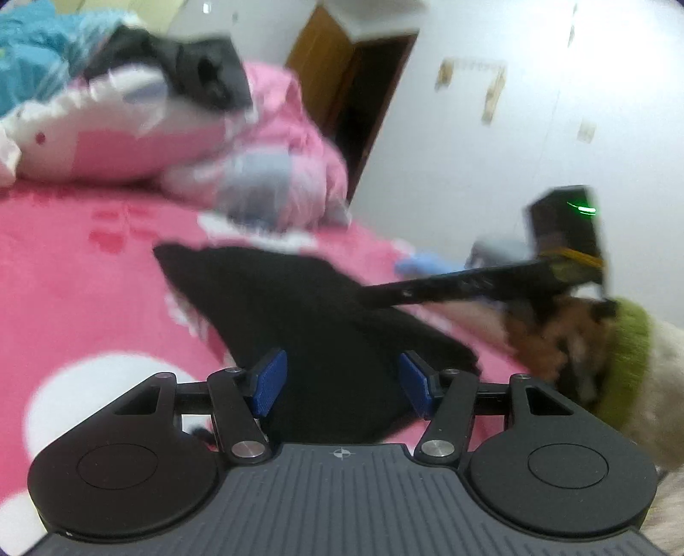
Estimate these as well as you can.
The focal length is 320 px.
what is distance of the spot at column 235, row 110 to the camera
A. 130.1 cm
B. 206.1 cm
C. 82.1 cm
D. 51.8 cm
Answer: D
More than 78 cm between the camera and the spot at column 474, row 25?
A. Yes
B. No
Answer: A
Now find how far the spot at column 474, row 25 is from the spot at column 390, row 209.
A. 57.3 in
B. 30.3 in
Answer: A
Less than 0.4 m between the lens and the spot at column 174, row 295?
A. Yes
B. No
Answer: A
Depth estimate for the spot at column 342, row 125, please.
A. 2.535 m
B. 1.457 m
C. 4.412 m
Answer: A
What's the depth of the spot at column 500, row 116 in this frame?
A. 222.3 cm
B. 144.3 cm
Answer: B
